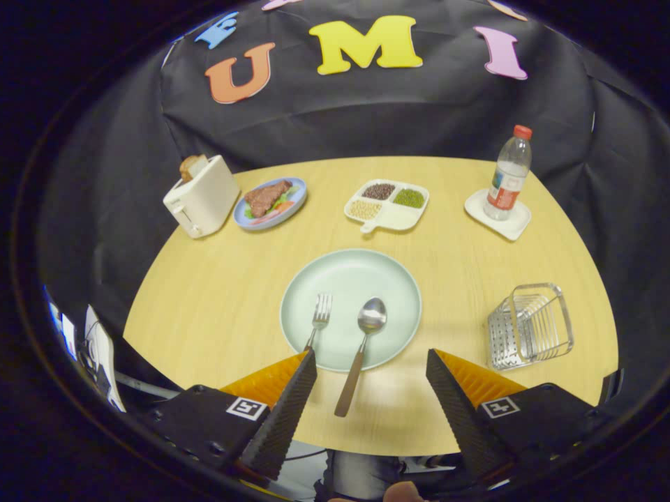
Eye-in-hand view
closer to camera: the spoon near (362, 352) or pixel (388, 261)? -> the spoon near (362, 352)
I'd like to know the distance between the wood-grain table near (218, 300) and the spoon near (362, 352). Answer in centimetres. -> 29.7 cm
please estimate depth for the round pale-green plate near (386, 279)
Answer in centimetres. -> 33.1 cm
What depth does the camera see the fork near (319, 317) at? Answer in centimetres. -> 31.2 cm
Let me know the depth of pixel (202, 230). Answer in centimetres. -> 50.0 cm
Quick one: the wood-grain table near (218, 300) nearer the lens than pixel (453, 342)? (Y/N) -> N
